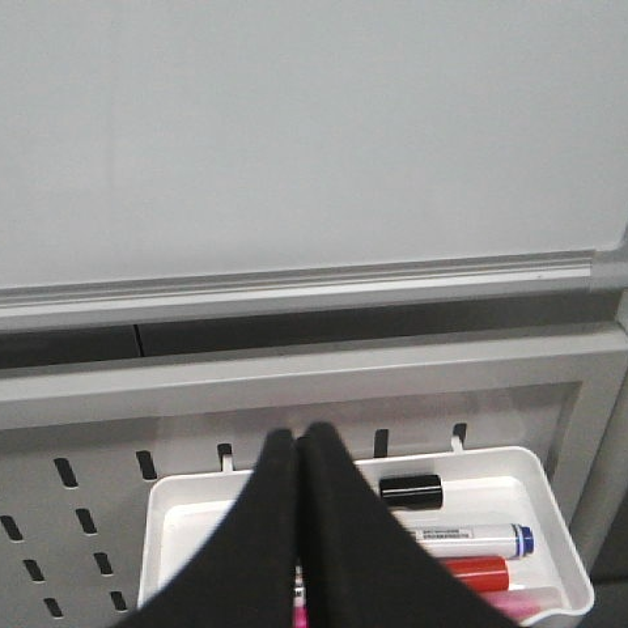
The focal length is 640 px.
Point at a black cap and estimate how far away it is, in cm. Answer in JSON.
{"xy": [411, 492], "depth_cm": 33.2}
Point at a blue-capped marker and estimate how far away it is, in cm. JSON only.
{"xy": [465, 534], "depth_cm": 30.9}
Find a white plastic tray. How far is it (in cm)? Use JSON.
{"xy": [196, 503], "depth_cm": 32.5}
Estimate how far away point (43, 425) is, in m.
0.30
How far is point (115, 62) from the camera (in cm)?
20.3
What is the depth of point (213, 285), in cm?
25.5
